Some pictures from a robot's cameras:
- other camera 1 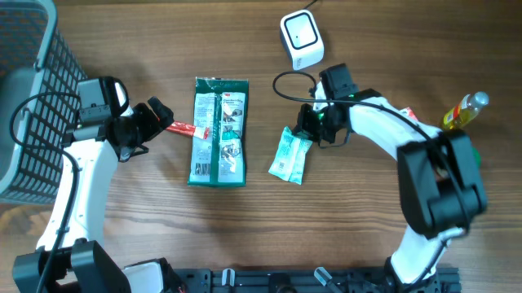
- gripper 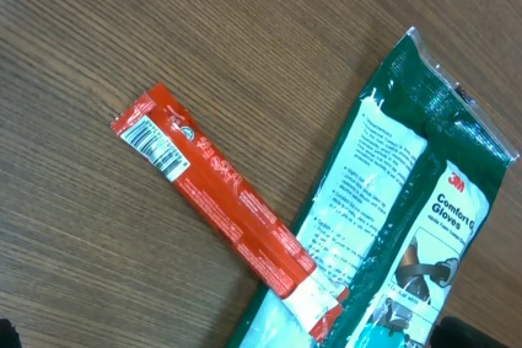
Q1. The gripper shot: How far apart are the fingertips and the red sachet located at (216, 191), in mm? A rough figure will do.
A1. about 110 millimeters

